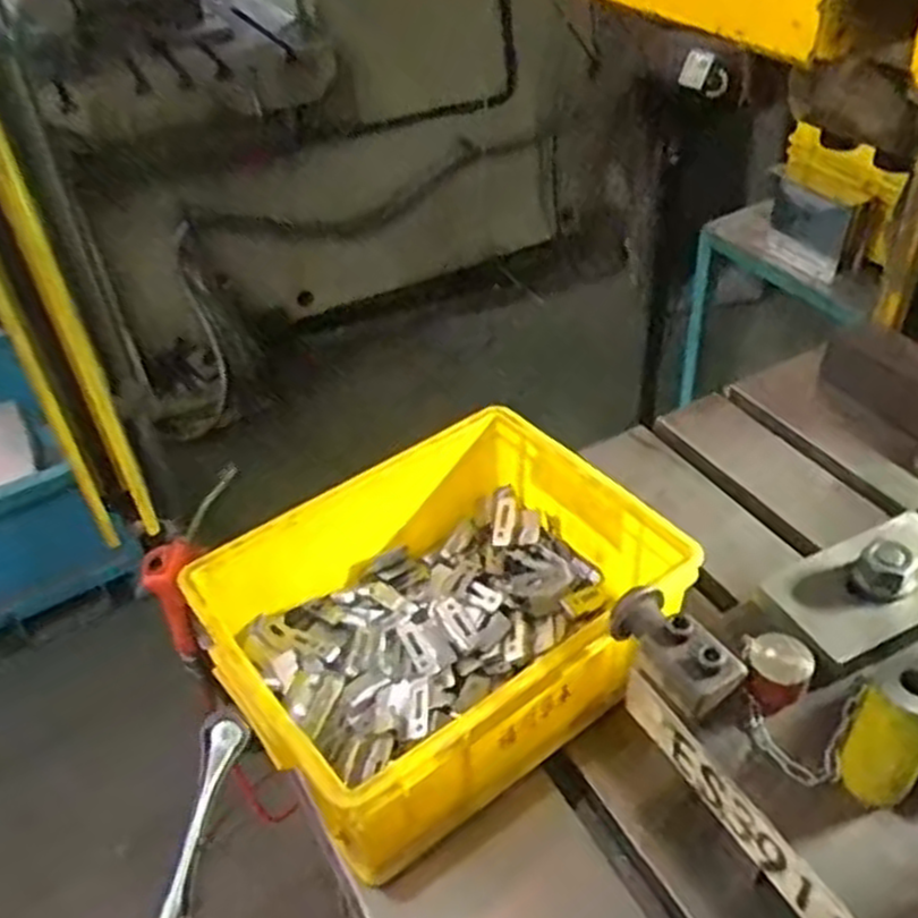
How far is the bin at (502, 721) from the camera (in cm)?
71.4
